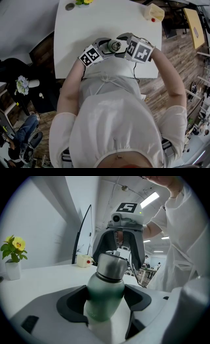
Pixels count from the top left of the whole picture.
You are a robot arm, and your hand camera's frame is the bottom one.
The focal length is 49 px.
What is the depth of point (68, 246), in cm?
85.8
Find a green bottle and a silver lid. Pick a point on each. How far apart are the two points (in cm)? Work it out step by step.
Green bottle: pixel (105, 297), depth ≈ 7.1 cm
Silver lid: pixel (112, 266), depth ≈ 7.7 cm
Difference across the image ≈ 5.4 cm
Depth difference = 7.7 - 7.1 = 0.6 cm
Total distance = sqrt(difference across the image^2 + depth difference^2) = sqrt(5.4^2 + 0.6^2) = 5.4 cm
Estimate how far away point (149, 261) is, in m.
3.895
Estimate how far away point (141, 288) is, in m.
0.072
